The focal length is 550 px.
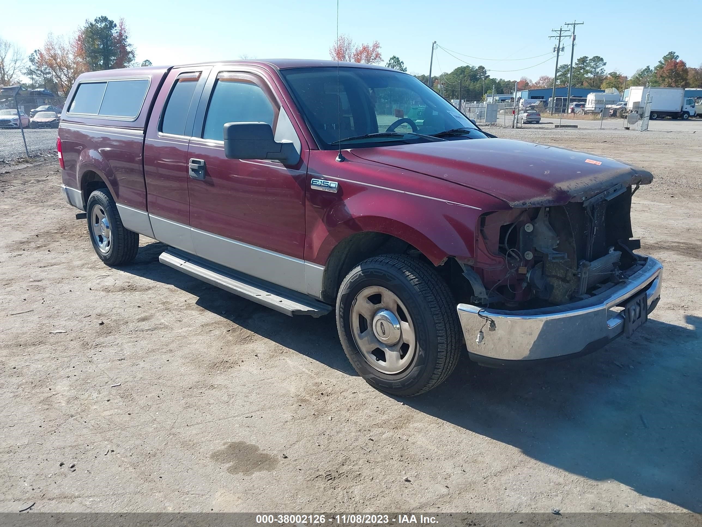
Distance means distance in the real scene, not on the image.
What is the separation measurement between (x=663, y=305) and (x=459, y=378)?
2385 mm

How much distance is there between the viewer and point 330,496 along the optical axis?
8.84ft

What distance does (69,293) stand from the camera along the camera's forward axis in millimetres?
5590

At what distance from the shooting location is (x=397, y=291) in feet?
10.7

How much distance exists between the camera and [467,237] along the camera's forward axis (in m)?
2.98

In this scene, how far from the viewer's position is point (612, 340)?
3229mm

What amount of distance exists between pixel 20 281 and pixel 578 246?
5.60 m

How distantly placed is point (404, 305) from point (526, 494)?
1.19m

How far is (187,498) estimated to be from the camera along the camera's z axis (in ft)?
8.86

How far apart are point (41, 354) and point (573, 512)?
385 cm

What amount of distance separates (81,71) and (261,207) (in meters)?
70.1

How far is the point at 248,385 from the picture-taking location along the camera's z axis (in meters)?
3.77

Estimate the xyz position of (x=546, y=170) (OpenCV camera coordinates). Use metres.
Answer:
(1.15, -0.55, 3.26)

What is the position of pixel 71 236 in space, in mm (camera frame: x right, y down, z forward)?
(-4041, -396, 7977)

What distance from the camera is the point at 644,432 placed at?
10.4ft

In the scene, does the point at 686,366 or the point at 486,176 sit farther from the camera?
the point at 686,366

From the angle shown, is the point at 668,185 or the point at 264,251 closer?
the point at 264,251

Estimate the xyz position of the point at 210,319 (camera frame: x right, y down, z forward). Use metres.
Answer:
(-1.25, 0.50, 4.92)

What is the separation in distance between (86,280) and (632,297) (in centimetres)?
529

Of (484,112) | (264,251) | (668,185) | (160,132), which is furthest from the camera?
(484,112)

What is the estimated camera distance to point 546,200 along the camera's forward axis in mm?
2947

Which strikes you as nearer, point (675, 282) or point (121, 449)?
point (121, 449)

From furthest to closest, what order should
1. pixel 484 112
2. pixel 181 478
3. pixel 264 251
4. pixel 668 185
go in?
pixel 484 112 > pixel 668 185 > pixel 264 251 > pixel 181 478
